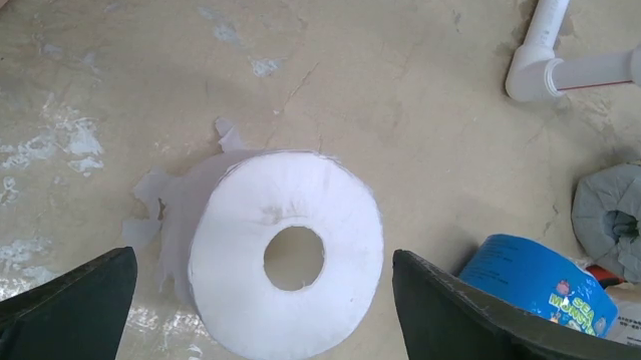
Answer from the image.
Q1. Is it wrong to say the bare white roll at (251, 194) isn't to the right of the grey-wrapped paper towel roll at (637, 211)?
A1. No

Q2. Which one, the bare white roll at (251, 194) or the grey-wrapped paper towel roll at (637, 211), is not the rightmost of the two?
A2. The bare white roll

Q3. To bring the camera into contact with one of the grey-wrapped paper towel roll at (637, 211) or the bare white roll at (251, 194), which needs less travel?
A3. The bare white roll

